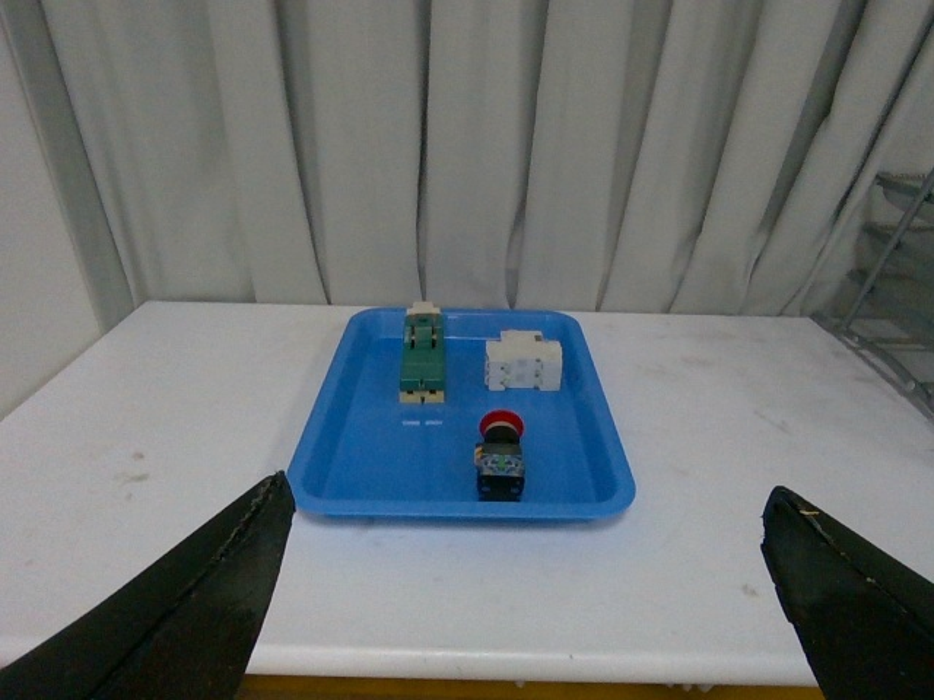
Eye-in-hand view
Query: How much more forward travel do the fingers need to be level with the button? Answer in cm. Roughly is fine. Leave out the unit.
Result: 27
Query: The gripper must shift which way to line up with the blue tray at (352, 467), left or right?
Result: left
Query: What distance along the pointing axis separates the jaws from the blue tray? Answer in cm. Roughly is fine. Leave out the unit.
Result: 30
